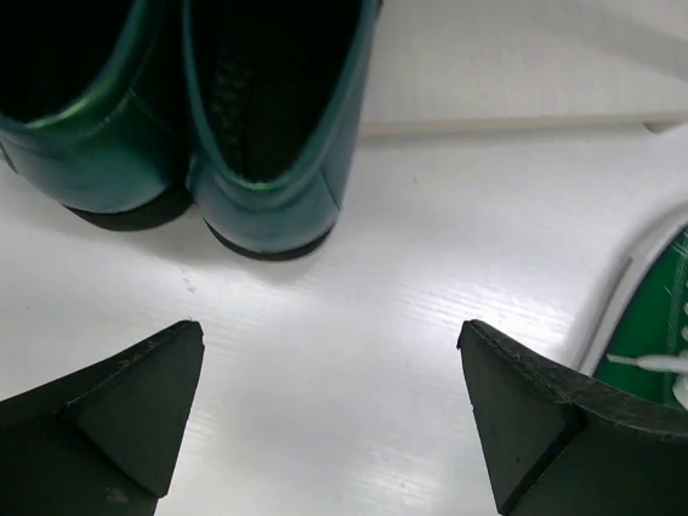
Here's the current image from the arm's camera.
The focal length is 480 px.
Q: Determine whether the point at (606, 304) is positioned at a distance of less than 760 mm from the camera. Answer yes or no.
A: Yes.
Q: Which object, the point at (301, 160) or the point at (524, 6), has more distance to the camera? Use a full sentence.
A: Checking the point at (301, 160) against the point at (524, 6), the farther from the camera turns out to be the point at (524, 6).
Q: how far behind the point at (159, 488), depth-wise, is the point at (422, 307)? Use a full sentence.
A: The offset in depth of the point at (422, 307) relative to the point at (159, 488) is 215 mm.
Q: how far away is the point at (171, 317) from the camera in this shot
Use a full sentence.
A: From where the picture was taken, the point at (171, 317) is about 313 mm away.
Q: What depth does the camera see the point at (226, 476) at? Use a full sentence.
A: The camera is separated from the point at (226, 476) by 305 mm.
